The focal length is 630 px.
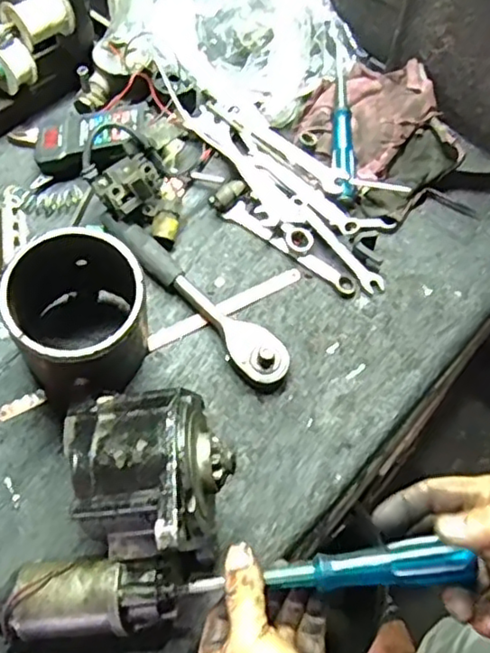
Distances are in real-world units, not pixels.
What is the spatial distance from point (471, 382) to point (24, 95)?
3.632 ft

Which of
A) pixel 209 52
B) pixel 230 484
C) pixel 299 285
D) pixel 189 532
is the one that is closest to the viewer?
pixel 189 532

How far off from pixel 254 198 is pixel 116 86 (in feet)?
0.69

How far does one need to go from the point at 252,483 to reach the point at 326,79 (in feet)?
1.41

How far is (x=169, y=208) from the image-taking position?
2.077 feet

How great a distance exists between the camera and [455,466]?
1.27 meters

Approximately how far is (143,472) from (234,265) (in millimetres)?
262

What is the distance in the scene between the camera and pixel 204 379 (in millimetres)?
577

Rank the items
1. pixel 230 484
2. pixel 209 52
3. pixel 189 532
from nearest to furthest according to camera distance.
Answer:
pixel 189 532 → pixel 230 484 → pixel 209 52

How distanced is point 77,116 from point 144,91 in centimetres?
9.3

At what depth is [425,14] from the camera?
0.61 metres

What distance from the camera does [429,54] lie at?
2.093 ft

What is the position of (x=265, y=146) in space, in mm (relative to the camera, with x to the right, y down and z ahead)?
(23, -197, 676)

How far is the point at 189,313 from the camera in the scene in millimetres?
603

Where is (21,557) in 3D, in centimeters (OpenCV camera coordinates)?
(-17.7, 18.1, 50.3)

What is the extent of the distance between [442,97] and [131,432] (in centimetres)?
48.3

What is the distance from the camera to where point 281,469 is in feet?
1.78

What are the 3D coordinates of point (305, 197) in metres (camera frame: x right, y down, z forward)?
(0.062, -0.134, 0.646)

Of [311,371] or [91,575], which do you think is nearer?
[91,575]

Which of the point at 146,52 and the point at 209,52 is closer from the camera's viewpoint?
the point at 146,52

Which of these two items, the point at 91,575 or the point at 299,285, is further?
the point at 299,285

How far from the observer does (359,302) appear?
0.62 metres

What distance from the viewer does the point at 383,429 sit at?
556mm
